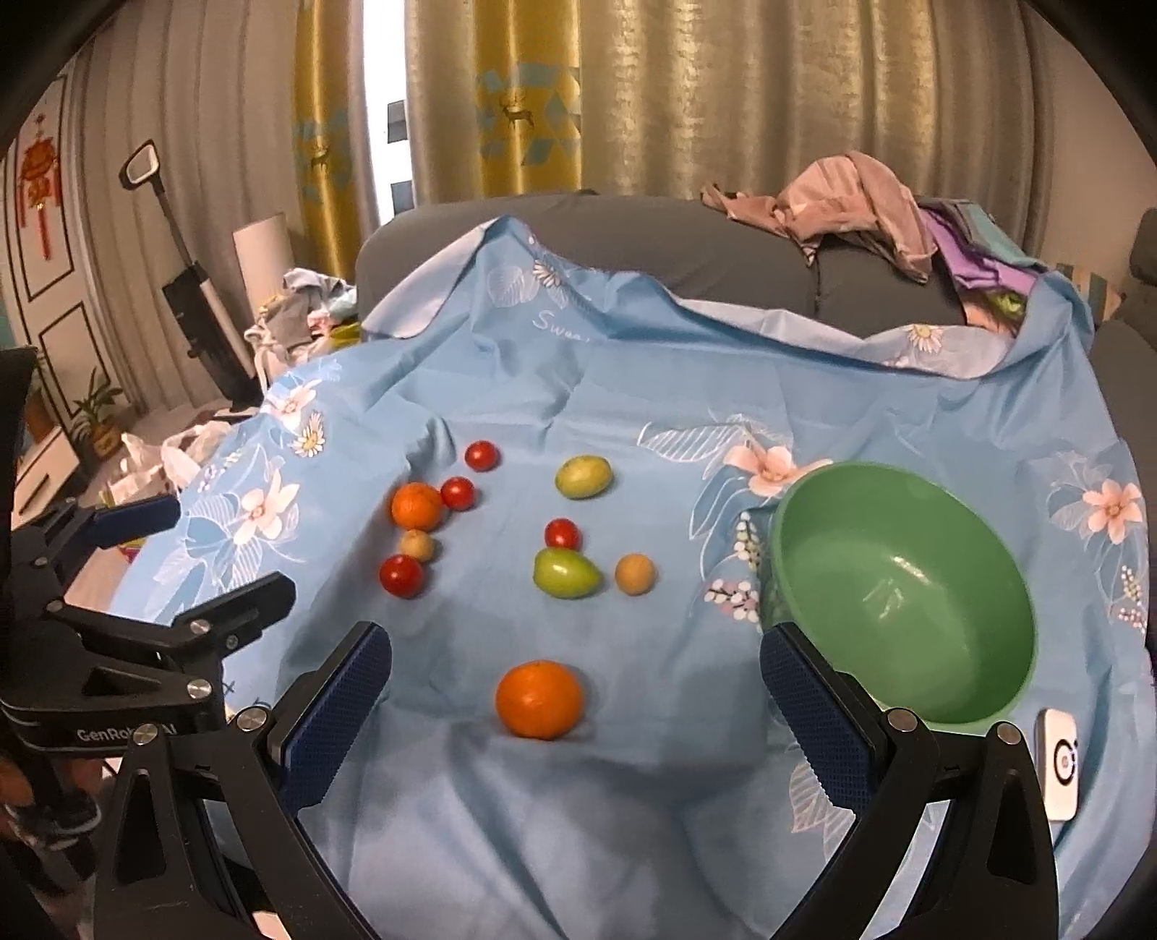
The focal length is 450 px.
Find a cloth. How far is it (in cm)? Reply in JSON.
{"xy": [850, 197], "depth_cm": 44.7}
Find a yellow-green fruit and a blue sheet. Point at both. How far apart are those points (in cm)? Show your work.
Yellow-green fruit: at (588, 474), depth ≈ 35.2 cm
Blue sheet: at (680, 817), depth ≈ 17.3 cm
Gap across the image ≈ 18.0 cm
Depth gap = 35.2 − 17.3 = 17.9 cm
Total distance = √(gap across the image² + depth gap²) = √(18.0² + 17.9²) = 25.4 cm
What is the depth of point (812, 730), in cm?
7.5
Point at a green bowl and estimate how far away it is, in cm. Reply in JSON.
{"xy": [897, 582], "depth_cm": 27.4}
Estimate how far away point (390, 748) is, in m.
0.192
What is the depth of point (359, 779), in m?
0.184
